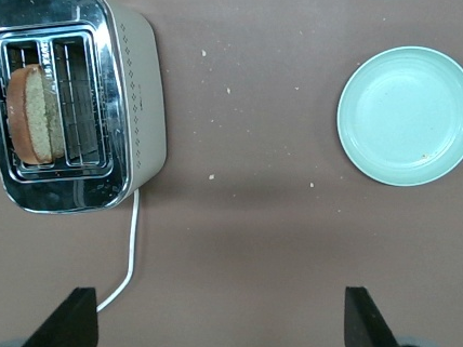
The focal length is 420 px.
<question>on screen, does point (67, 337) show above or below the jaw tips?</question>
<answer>Below.</answer>
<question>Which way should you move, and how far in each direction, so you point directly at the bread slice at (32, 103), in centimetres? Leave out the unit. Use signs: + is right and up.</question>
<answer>(-21.0, 7.4)</answer>
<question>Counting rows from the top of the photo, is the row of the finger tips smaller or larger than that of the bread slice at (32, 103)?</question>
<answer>Larger.</answer>
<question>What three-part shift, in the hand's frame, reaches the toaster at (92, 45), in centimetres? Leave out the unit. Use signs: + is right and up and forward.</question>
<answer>(-15.5, 13.4, 28.7)</answer>
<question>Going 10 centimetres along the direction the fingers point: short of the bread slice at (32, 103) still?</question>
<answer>Yes.</answer>
